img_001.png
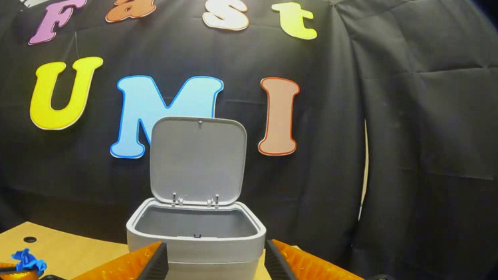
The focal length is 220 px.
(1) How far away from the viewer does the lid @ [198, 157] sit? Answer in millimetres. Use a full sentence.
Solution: The estimated depth of the lid @ [198, 157] from the camera is 415 mm.
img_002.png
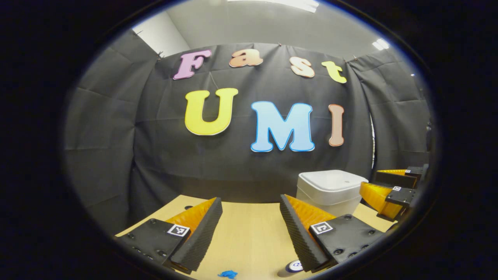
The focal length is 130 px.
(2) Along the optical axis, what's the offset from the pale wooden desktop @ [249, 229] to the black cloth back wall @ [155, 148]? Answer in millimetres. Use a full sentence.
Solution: The distance from the camera to the black cloth back wall @ [155, 148] minus the distance to the pale wooden desktop @ [249, 229] comes out to 278 mm.
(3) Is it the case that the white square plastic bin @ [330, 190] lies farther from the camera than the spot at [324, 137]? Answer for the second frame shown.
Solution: No
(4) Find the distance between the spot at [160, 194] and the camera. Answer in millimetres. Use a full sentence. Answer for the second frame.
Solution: The camera is separated from the spot at [160, 194] by 709 mm.
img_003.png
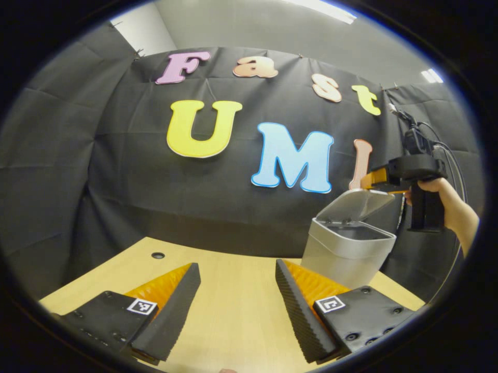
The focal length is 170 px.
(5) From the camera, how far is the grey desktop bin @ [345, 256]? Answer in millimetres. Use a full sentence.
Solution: The depth of the grey desktop bin @ [345, 256] is 294 mm.
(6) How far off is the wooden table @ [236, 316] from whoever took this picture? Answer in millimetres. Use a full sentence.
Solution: The distance between the lens and the wooden table @ [236, 316] is 311 mm.
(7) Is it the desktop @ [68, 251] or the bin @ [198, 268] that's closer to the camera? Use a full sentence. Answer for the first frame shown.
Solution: For the desktop @ [68, 251] versus the bin @ [198, 268], closer to the camera is the bin.
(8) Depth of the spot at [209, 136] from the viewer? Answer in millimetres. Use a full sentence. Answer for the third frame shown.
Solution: The photo places the spot at [209, 136] at a depth of 713 mm.
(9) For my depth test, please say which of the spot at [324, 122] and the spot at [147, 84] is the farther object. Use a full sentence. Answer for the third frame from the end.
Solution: Between the spot at [324, 122] and the spot at [147, 84], the object deeper in the scene is the spot at [324, 122].
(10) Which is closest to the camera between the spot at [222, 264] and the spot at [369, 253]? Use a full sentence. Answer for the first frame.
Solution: In the depth comparison of the spot at [222, 264] and the spot at [369, 253], the closer one is the spot at [222, 264].
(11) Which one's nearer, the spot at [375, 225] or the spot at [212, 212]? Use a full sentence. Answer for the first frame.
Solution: From the camera's viewpoint, the closer of the spot at [375, 225] and the spot at [212, 212] is the spot at [212, 212].
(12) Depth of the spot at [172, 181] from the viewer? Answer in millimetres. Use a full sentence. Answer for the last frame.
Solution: From where the picture was taken, the spot at [172, 181] is about 694 mm away.
